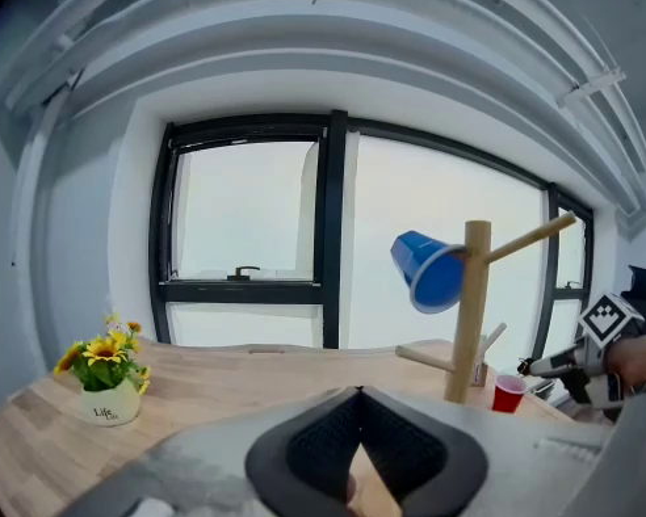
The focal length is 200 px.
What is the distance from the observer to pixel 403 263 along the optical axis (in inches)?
7.44

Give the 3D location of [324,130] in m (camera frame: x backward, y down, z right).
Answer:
(-0.902, -0.624, -0.005)

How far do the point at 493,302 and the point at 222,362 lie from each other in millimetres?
1464

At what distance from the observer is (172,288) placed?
914 mm

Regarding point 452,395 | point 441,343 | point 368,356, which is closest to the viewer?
point 452,395

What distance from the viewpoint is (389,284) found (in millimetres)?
978

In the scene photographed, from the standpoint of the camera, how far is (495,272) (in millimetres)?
974

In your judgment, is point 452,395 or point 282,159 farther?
point 282,159

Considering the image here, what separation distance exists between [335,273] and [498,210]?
3.709 ft

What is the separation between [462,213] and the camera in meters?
0.981

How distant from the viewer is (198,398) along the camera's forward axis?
0.351 meters

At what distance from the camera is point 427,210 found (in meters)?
0.981

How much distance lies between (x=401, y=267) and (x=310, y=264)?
2.581 ft

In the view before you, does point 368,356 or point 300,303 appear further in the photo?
point 300,303

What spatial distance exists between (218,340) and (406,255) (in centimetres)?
108.3

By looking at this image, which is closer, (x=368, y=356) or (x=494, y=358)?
(x=368, y=356)

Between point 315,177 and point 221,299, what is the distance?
74.1 cm

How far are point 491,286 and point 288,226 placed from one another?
126.4 cm

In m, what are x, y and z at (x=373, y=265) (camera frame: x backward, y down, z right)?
(-0.981, 0.034, 0.255)

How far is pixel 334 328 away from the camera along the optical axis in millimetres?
875

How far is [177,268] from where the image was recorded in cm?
98.5

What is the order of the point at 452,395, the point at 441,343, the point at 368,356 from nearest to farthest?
the point at 452,395 → the point at 368,356 → the point at 441,343

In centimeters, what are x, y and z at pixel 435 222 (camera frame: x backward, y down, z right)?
(-98.0, -21.3, 60.5)
